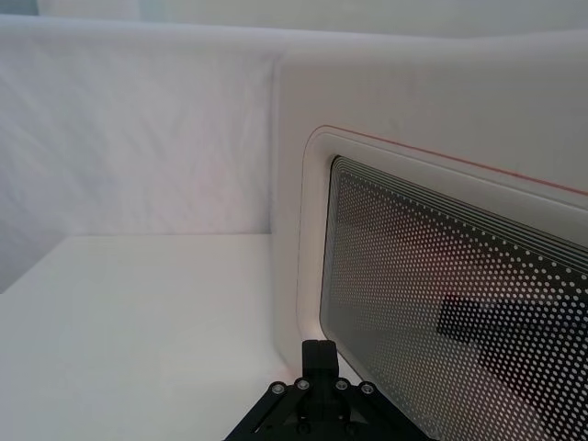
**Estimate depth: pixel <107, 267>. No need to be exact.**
About 47 cm.

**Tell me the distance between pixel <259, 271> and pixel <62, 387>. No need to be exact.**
About 25 cm.

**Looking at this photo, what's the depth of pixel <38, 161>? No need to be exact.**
About 50 cm.

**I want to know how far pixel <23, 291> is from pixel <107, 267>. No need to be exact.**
About 9 cm.

